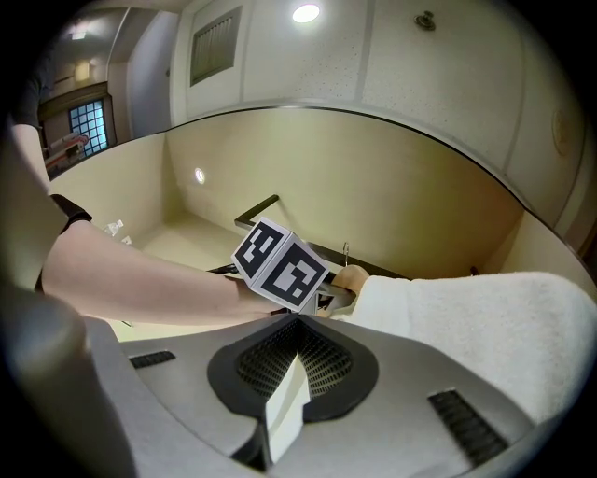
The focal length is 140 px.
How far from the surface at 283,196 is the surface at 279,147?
approximately 16.8 centimeters

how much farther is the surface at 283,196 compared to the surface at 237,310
approximately 33.4 centimeters

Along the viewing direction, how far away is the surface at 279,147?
approximately 39.2 centimeters

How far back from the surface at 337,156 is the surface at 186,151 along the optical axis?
approximately 19.8 centimeters

